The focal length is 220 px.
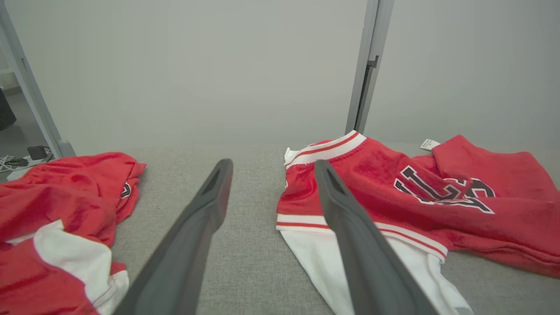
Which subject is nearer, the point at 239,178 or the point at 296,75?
the point at 239,178

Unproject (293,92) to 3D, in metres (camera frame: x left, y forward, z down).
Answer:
(-0.042, 0.648, -0.184)

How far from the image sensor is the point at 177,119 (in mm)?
678

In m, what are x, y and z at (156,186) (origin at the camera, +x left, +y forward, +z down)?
(0.172, 0.296, 0.045)

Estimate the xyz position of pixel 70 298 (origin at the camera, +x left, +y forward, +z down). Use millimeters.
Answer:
(161, 154, 111)

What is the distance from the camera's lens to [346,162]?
22.6 cm

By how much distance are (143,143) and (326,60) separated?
64.4cm

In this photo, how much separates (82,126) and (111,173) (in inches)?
23.62

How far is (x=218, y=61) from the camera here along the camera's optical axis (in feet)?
1.961

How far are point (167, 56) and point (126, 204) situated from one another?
19.10 inches

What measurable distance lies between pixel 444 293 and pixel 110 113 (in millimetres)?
866

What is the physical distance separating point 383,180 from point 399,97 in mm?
541

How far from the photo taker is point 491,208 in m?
0.192

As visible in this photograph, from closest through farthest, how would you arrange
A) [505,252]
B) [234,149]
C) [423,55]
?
[505,252] → [234,149] → [423,55]

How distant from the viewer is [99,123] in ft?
2.213

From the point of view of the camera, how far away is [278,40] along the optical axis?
1.898 ft

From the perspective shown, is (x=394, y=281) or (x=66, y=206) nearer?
(x=394, y=281)

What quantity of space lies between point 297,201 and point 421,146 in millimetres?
336

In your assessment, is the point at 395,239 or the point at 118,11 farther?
the point at 118,11

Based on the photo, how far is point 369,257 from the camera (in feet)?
0.201

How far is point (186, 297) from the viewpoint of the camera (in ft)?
0.191

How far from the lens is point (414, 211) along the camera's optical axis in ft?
0.666

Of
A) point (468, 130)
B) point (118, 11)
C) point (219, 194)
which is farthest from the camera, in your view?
point (468, 130)
